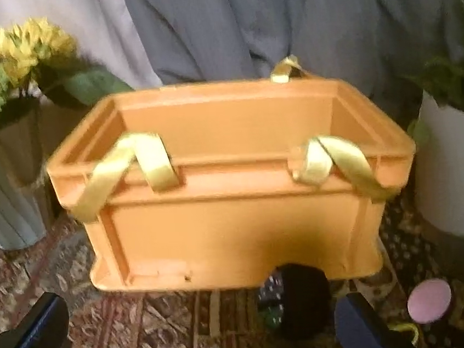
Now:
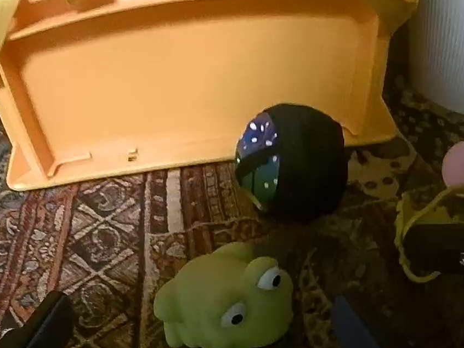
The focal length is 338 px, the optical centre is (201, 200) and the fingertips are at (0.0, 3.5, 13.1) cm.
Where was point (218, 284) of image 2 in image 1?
out of view
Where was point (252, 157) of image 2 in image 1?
[266, 302]
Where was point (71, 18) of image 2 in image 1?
[154, 197]
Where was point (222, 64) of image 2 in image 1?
[257, 227]
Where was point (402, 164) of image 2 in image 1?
[382, 291]
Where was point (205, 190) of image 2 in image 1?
[236, 307]
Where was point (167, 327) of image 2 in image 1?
out of view
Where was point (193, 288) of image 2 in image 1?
out of view
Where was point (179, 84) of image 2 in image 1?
[225, 237]
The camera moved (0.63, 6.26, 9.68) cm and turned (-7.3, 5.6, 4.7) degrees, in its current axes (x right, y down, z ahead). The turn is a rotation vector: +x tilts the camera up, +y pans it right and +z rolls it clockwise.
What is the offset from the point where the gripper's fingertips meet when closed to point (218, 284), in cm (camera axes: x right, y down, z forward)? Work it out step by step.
In image 1: out of view, so can't triangulate
Depth ≈ 11.5 cm
Right of the camera = (x - centre x) × depth / focal length = (218 - 201) × 11.5 / 338 = 0.6 cm
Down from the camera = (y - centre y) × depth / focal length = (284 - 200) × 11.5 / 338 = 2.9 cm
From the fingertips = (right, down, depth) - fingertips = (0.6, 2.9, 11.5) - (0.0, 3.5, 13.1) = (0.6, -0.6, -1.6) cm
Between the fingers? yes
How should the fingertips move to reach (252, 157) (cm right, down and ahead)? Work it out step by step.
In image 1: (266, 302)
Lens distortion: too large to triangulate
Depth ≈ 16.1 cm
Right of the camera = (x - centre x) × depth / focal length = (252 - 201) × 16.1 / 338 = 2.4 cm
Down from the camera = (y - centre y) × depth / focal length = (157 - 200) × 16.1 / 338 = -2.0 cm
From the fingertips = (right, down, depth) - fingertips = (2.4, -2.0, 16.1) - (0.0, 3.5, 13.1) = (2.4, -5.5, 3.0) cm
Between the fingers? no
